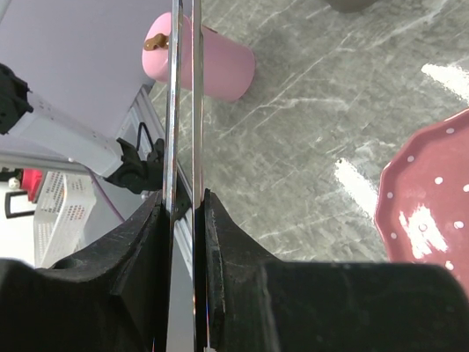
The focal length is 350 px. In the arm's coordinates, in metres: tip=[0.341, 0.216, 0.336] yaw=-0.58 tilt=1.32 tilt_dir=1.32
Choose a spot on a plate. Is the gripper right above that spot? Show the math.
Plate: pixel (423, 210)
Where the gripper would land: (446, 230)
Offset right in the image ≈ -0.017 m
Offset up in the image ≈ 0.020 m
Image right, in the arm's axes = (cos(yaw), sin(yaw)) = (cos(-0.58), sin(-0.58)) = (0.836, -0.548)
Image up, in the arm's axes = (-sin(yaw), cos(yaw)) = (0.548, 0.836)
Move = offset right · image right + offset up · image up = -0.017 · (0.836, -0.548) + 0.020 · (0.548, 0.836) = (-0.003, 0.026) m
Goal = tip + move = (0.341, 0.216) + (-0.003, 0.026) = (0.338, 0.242) m
Length of the move = √((-0.003)² + 0.026²) = 0.026 m
Lined up (within 0.02 m)? 0.026 ≥ 0.02, so no
